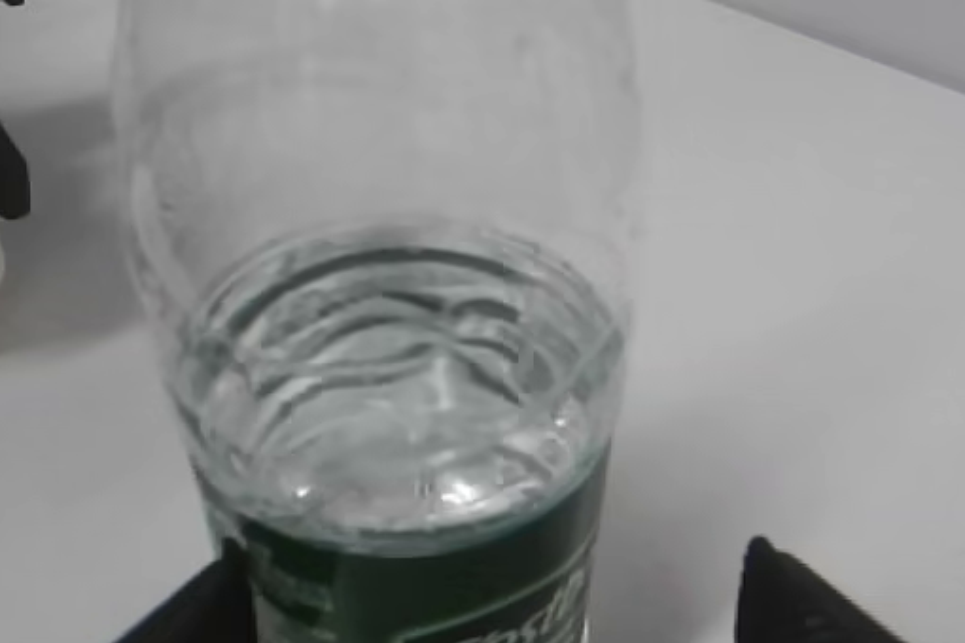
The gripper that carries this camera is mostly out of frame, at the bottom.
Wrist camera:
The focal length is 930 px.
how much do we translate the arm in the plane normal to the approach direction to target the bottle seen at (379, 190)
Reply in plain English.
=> It needs 36 millimeters to the left and 13 millimeters up.
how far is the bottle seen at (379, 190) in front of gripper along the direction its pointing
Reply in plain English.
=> 224 millimeters ahead.
